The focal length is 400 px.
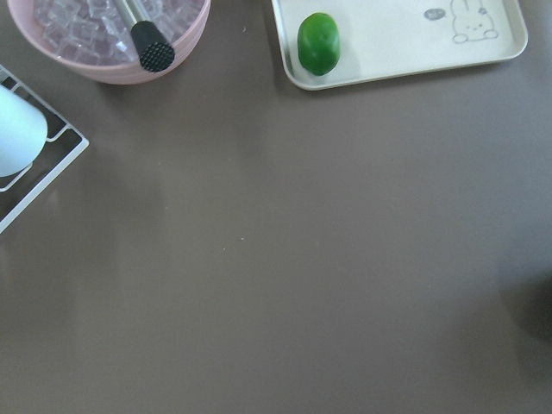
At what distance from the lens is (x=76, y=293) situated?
1.367 feet

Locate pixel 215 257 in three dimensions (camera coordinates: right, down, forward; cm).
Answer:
(-6.6, 5.2, 43.5)

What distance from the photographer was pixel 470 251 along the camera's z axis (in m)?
0.46

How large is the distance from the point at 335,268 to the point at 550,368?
259 mm

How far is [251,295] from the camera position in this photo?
431 millimetres

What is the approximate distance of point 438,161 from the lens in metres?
0.48

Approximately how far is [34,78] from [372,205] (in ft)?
1.35

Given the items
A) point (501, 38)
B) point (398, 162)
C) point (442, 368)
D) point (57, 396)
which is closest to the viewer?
point (57, 396)

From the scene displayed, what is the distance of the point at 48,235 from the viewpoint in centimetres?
42.5

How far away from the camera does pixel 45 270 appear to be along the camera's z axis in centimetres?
41.8

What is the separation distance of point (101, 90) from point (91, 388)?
31.9cm

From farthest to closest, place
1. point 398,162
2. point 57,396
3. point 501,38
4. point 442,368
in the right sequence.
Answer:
point 501,38 > point 398,162 > point 442,368 > point 57,396

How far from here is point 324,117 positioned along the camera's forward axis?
18.81 inches

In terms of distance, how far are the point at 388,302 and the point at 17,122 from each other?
410 millimetres

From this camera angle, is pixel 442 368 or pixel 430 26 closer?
pixel 442 368

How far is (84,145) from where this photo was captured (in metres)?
0.44

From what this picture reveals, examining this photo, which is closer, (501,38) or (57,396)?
(57,396)

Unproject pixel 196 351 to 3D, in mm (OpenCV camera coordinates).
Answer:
(-83, 147, 416)

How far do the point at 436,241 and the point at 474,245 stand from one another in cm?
4.5

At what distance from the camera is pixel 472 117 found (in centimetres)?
49.7

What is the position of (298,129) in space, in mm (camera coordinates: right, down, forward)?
(26, -94, 473)

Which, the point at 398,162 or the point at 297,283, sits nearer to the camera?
the point at 297,283

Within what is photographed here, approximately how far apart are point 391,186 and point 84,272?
0.35m
